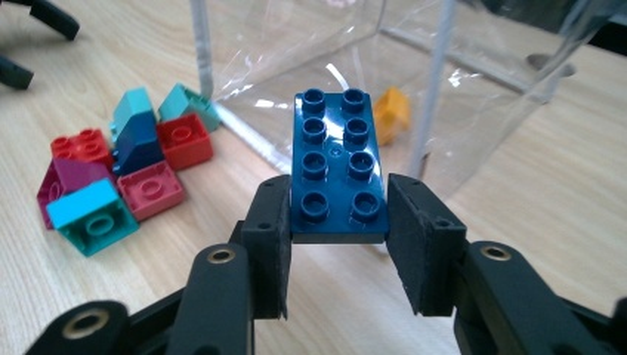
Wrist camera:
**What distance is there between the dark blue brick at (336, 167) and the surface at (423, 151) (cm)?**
roughly 5.0cm

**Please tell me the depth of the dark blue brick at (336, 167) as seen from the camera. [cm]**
roughly 12.4cm

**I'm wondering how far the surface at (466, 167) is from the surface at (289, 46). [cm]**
roughly 22.8cm

